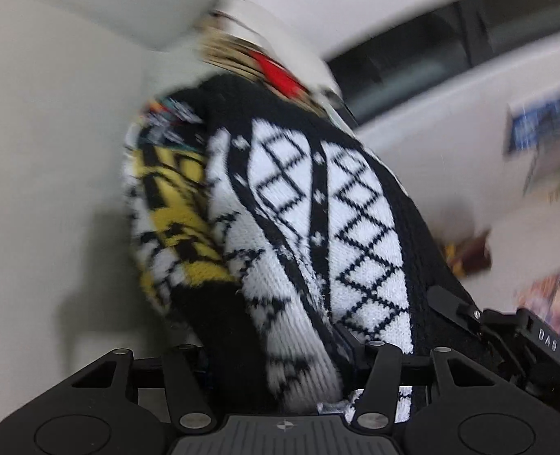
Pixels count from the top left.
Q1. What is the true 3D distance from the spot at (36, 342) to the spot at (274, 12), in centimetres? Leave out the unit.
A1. 64.6

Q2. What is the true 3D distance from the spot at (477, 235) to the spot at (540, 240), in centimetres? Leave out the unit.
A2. 59.9

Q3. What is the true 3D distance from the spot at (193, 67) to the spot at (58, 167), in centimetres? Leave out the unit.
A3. 23.0

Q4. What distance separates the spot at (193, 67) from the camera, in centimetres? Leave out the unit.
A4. 34.5

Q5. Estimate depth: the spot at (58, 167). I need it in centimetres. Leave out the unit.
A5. 19.1

